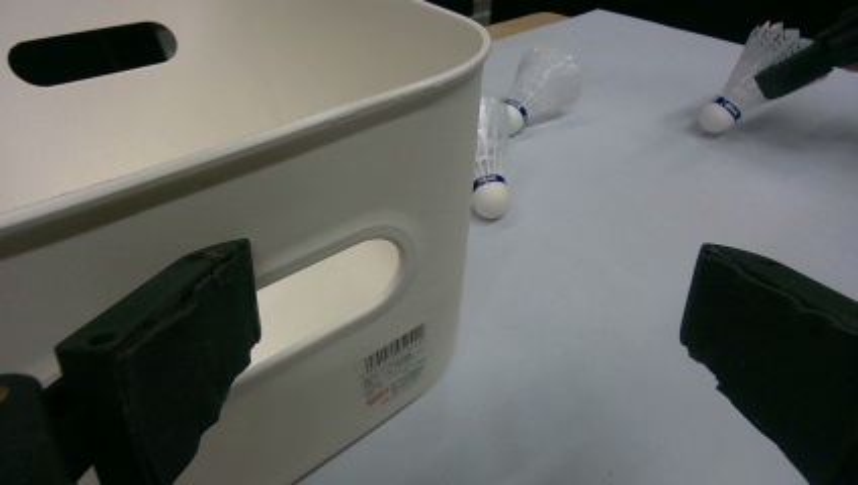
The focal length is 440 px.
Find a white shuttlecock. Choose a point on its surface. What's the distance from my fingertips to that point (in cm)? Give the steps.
Where the fingertips would meet: at (466, 271), depth ≈ 11.4 cm
White shuttlecock: at (547, 85), depth ≈ 36.9 cm
Ahead = object depth - fingertip depth = 36.9 - 11.4 = 25.5 cm
Right of the fingertips ≈ 9.0 cm
Down from the fingertips ≈ -14.0 cm
Distance = sqrt(ahead^2 + right^2 + down^2) = sqrt(25.5^2 + 9.0^2 + (-14.0)^2) = 30.5 cm
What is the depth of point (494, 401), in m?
0.20
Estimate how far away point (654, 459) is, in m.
0.18
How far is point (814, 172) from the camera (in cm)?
33.3
